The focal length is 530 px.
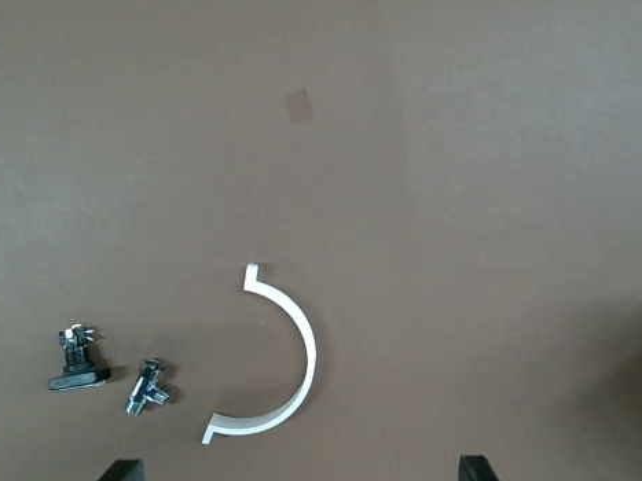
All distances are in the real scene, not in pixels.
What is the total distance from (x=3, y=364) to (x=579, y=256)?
61.7cm

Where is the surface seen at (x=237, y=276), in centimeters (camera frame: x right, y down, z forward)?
(-8.6, 3.8, 55.4)

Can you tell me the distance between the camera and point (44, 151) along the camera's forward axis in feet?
1.817

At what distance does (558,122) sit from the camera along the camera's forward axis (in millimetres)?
530

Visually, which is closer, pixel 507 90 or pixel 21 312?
pixel 507 90

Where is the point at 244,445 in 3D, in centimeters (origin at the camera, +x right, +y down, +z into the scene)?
(-8.3, 22.1, 56.4)

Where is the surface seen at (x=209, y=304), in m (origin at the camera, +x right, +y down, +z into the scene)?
(-0.116, 0.067, 0.557)

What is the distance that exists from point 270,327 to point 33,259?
10.10 inches

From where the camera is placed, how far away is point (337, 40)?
0.535 metres

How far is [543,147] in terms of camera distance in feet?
1.747

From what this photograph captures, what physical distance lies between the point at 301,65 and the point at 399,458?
421 mm

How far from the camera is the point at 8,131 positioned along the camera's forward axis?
55.4 centimetres

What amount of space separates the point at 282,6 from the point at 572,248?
379 mm

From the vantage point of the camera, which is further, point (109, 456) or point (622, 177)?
point (109, 456)

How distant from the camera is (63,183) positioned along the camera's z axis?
555mm

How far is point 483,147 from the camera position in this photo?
0.535 meters

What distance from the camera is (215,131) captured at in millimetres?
545

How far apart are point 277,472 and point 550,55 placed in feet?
1.688

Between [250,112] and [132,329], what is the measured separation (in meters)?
0.257

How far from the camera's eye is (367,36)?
1.750 ft
